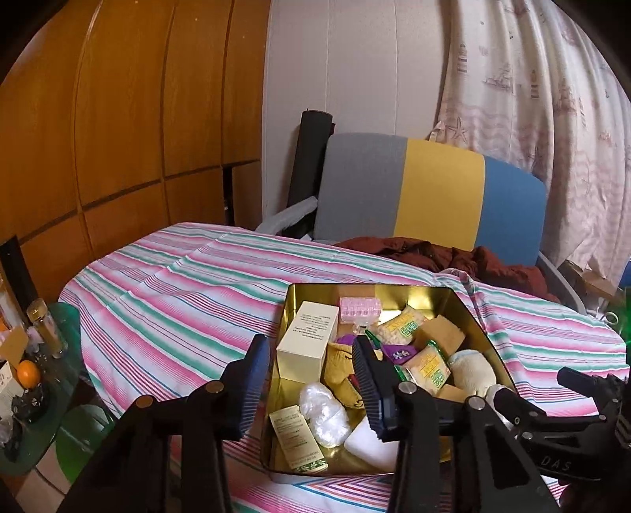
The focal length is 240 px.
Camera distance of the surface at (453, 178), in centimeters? 84.8 centimeters.
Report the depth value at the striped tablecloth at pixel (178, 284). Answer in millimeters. 442 millimeters.
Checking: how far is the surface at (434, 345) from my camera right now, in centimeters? 27.8 centimeters.
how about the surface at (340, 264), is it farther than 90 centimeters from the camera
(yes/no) No.
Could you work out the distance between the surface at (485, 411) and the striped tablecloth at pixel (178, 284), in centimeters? 50.7 centimeters.
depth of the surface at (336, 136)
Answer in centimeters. 102.7 centimeters.
